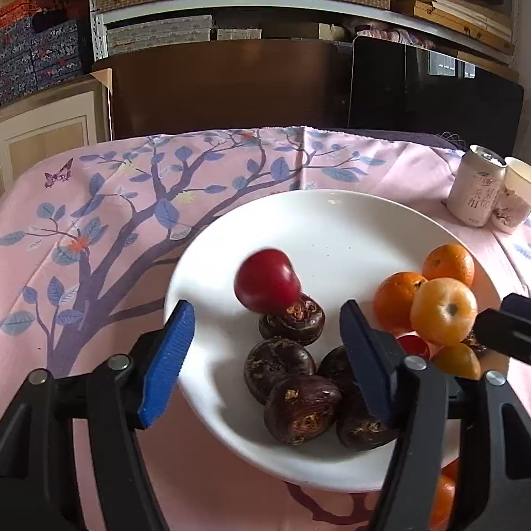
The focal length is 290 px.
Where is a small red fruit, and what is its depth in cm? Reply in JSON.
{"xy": [266, 284], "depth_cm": 15.8}
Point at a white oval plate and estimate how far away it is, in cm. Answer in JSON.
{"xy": [345, 241], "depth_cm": 26.8}
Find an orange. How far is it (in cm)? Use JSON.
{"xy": [450, 260], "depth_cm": 19.3}
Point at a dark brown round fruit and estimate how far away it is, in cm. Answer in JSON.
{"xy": [300, 407], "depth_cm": 12.1}
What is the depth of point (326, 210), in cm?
28.0
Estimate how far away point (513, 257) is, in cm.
25.6
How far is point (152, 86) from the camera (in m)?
0.890
